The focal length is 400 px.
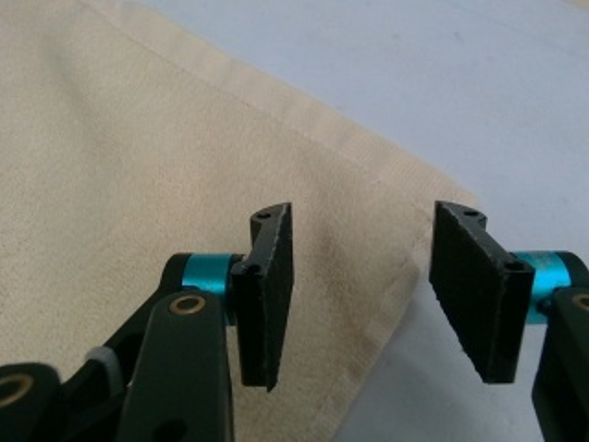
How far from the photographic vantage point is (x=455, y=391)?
0.100 m

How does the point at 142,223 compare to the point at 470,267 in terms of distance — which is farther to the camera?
the point at 142,223

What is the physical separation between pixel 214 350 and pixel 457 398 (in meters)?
0.073

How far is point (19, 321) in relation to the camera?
0.124 m

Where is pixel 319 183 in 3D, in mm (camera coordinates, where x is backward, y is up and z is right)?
(-130, 12, 8)

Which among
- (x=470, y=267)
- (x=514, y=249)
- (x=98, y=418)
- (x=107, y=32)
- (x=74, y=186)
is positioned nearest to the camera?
(x=98, y=418)

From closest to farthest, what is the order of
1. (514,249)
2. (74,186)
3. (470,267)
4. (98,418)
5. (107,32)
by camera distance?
(98,418) → (470,267) → (514,249) → (74,186) → (107,32)

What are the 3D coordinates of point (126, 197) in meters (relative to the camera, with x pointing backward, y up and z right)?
(-0.137, 0.008, -0.056)

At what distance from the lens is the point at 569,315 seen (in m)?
0.059

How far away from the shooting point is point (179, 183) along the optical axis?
0.137m

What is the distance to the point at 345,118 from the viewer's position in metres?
0.139

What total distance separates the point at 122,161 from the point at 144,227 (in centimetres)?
2.9

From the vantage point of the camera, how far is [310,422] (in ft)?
0.335

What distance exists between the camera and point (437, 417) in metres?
0.098

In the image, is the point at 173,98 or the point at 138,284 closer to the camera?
the point at 138,284

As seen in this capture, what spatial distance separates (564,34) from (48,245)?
19.7cm

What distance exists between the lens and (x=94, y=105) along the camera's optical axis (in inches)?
6.13

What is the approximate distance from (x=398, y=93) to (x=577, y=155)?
0.204 ft

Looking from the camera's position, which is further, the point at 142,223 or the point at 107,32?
the point at 107,32

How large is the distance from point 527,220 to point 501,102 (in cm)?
4.5

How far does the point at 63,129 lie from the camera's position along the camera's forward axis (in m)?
0.152

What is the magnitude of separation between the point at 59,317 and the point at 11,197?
0.050 meters

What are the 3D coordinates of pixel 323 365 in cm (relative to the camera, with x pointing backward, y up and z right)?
(-10.7, -3.9, 0.8)
